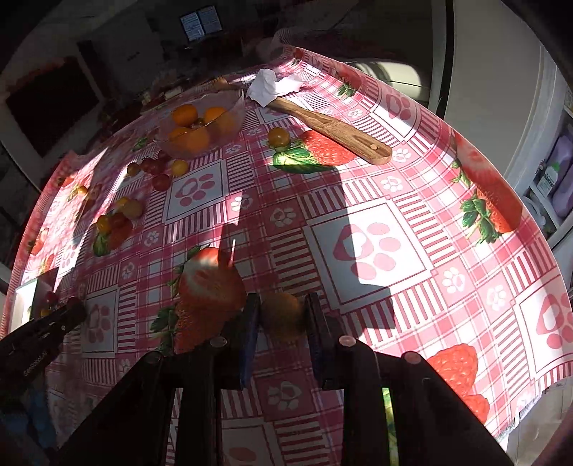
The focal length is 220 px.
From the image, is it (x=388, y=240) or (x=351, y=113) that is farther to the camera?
(x=351, y=113)

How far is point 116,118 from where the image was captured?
7.256 ft

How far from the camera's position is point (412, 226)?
141mm

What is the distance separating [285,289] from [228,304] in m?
0.039

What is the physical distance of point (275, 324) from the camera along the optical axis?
0.355 ft

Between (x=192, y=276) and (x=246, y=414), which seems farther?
(x=192, y=276)

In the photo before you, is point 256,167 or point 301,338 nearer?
point 301,338

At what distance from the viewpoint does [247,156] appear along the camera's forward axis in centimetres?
22.2

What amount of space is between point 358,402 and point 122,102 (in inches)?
170.01

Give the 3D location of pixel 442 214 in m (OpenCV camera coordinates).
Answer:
(0.125, -0.023, 0.137)

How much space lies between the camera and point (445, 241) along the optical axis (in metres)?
0.127

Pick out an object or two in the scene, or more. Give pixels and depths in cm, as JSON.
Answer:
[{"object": "long wooden spatula", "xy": [333, 127], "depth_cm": 20.7}, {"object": "crumpled white paper", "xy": [272, 85], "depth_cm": 26.9}, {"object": "brownish-orange fruit", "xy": [282, 315], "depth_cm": 10.8}]

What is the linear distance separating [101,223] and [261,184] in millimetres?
205

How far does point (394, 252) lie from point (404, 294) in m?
0.030

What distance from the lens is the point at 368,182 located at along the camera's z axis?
0.170 metres

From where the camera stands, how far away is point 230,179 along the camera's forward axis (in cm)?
20.6

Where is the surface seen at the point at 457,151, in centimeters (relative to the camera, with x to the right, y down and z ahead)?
(14.5, -7.6, 12.4)

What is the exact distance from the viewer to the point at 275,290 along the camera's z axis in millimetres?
140
